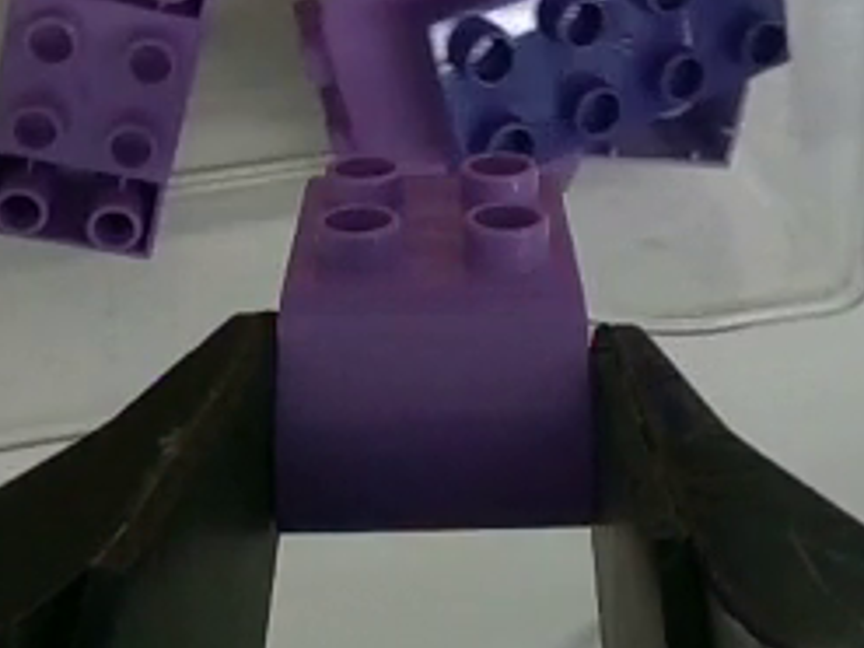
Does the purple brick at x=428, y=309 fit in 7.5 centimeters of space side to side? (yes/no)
yes
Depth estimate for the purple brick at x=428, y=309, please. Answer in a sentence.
Along the camera's viewing axis, the purple brick at x=428, y=309 is 13.4 centimeters out.
